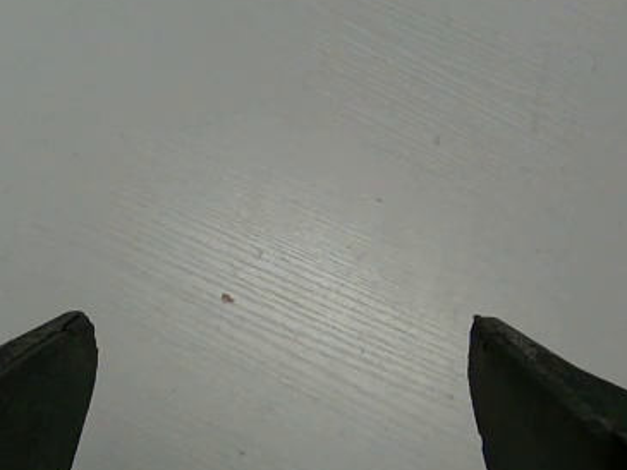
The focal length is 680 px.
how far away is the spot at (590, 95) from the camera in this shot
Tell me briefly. The depth is 0.425 m.
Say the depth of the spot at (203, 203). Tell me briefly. Around 0.368 m.
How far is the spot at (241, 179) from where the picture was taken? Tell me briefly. It's about 0.375 m away.
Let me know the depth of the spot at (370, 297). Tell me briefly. Roughly 0.369 m.
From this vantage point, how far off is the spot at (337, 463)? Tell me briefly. Roughly 0.344 m.
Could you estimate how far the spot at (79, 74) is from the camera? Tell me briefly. About 0.376 m from the camera.
